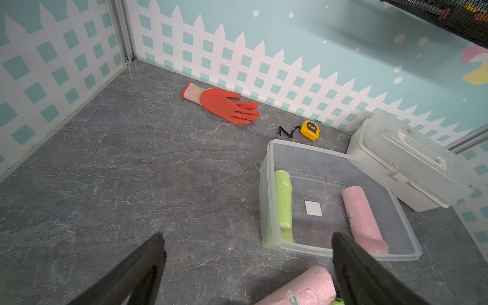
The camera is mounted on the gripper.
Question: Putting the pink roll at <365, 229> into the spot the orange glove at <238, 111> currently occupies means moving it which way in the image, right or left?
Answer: left

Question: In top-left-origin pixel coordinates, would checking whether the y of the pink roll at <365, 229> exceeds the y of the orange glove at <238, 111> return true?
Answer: yes

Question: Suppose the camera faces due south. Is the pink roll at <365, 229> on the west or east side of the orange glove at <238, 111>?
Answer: west

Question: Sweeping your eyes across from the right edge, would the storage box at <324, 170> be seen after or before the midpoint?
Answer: before

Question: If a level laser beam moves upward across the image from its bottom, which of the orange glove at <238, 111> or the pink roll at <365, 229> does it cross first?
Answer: the pink roll

